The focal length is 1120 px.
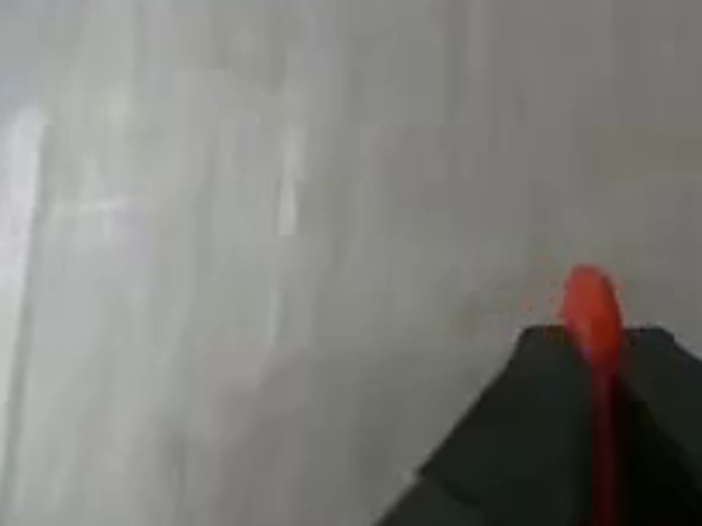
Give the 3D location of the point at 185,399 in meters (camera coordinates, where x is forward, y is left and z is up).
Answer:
(0.108, 0.015, -0.013)

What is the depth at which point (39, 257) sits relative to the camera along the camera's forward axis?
0.110 meters

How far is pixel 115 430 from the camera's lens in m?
0.107

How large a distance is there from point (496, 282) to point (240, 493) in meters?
0.031

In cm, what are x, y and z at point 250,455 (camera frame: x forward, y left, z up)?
(10.7, 0.9, -1.8)

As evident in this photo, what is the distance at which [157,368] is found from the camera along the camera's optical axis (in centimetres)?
10.8

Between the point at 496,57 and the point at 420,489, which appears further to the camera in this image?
the point at 496,57

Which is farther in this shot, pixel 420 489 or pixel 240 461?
pixel 240 461

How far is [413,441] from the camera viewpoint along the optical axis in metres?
0.107

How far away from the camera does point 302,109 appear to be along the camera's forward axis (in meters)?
0.113

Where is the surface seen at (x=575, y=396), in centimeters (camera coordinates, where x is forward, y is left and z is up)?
(8.9, -1.8, -1.1)

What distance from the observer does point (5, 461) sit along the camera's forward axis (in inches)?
4.19

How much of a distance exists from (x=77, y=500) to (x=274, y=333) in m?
0.023

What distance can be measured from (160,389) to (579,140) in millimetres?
48

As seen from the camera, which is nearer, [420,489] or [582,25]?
[420,489]

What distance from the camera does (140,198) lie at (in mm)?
111

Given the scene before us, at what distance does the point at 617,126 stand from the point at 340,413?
4.0 centimetres

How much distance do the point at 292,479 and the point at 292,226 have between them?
0.078ft

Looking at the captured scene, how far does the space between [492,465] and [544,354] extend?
0.024 meters

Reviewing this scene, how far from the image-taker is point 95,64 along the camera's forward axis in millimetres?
114

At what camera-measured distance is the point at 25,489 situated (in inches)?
4.17
